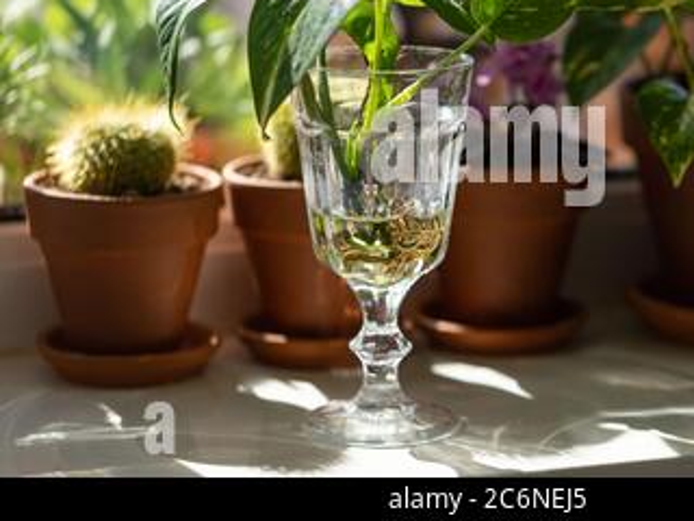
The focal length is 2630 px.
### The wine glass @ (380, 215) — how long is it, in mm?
~170 mm

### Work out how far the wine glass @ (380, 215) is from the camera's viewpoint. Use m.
~1.129 m

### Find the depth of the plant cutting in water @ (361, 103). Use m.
~1.119 m

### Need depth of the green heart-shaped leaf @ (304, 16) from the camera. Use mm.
~1036 mm

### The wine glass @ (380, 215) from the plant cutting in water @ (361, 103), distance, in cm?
~5.0 cm

